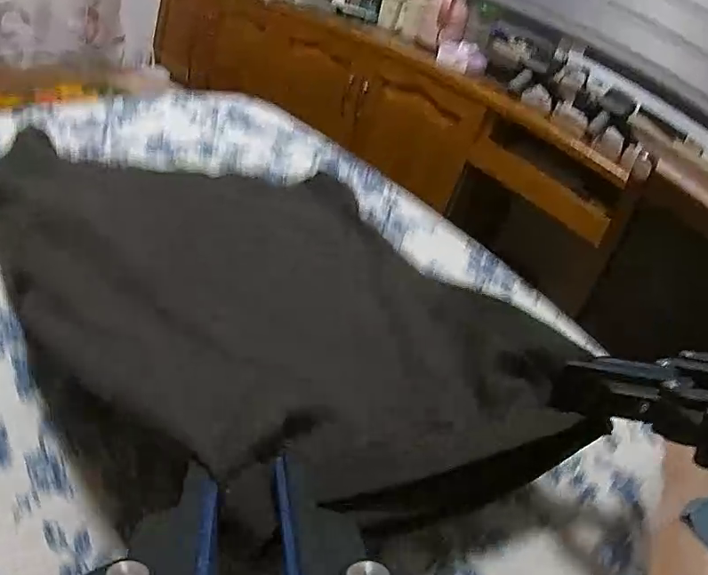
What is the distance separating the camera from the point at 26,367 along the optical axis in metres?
0.183

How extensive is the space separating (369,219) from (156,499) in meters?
0.260

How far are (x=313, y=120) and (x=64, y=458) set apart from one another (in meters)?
1.565

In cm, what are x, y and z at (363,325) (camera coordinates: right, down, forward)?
(0.4, 1.8, 25.8)

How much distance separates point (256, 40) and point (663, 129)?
4.276 ft

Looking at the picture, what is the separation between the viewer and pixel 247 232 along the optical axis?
0.940 feet

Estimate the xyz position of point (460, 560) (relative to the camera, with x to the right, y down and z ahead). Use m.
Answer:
(0.044, 0.102, 0.188)

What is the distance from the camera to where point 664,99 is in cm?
134.9

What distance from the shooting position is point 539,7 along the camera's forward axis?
1526 millimetres

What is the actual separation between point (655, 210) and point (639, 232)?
0.148ft

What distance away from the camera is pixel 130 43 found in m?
1.970

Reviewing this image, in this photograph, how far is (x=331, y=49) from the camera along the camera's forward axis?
59.18 inches

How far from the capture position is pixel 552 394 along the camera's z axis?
214 millimetres

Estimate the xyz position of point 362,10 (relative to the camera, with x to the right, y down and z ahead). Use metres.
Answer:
(0.064, -0.939, 1.691)

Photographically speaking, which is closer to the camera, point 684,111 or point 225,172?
point 225,172

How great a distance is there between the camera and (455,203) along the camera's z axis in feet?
4.602

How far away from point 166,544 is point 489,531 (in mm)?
163

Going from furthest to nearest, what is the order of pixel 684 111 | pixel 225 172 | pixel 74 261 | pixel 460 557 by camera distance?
pixel 684 111 > pixel 225 172 > pixel 74 261 > pixel 460 557

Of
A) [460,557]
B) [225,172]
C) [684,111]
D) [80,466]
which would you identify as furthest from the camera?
[684,111]

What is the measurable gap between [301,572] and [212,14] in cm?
207.2

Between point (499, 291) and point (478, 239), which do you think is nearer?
point (499, 291)

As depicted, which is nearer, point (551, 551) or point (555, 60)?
point (551, 551)

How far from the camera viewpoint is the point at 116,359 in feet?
0.580
